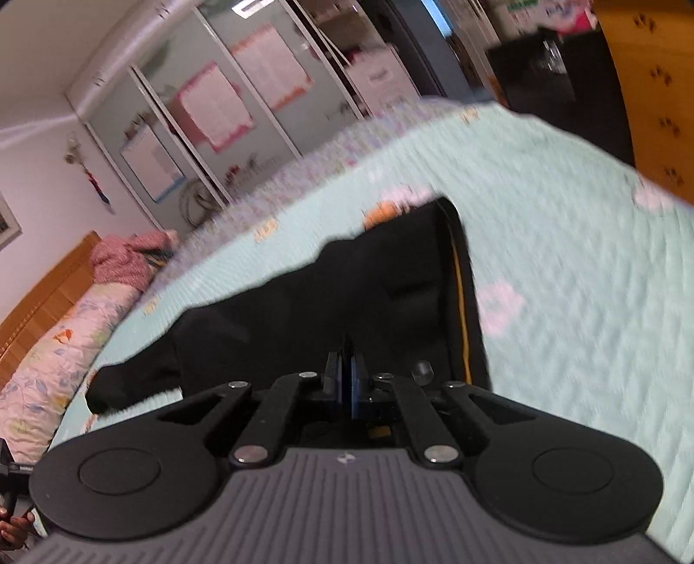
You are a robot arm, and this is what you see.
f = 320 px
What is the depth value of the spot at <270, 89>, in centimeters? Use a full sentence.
The distance between the lens and the spot at <270, 89> is 201.7 cm.

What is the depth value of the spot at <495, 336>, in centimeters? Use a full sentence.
The distance between the lens and the spot at <495, 336> is 22.3 cm.

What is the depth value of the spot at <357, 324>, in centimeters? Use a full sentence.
The distance between the lens and the spot at <357, 324> is 29.2 cm.

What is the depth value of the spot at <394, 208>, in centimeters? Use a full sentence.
The distance between the lens and the spot at <394, 208> is 47.8 cm.

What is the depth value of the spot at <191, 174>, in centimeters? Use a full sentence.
The distance between the lens and the spot at <191, 174> is 233.7 cm.

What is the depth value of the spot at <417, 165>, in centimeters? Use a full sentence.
The distance between the lens and the spot at <417, 165> is 55.8 cm.

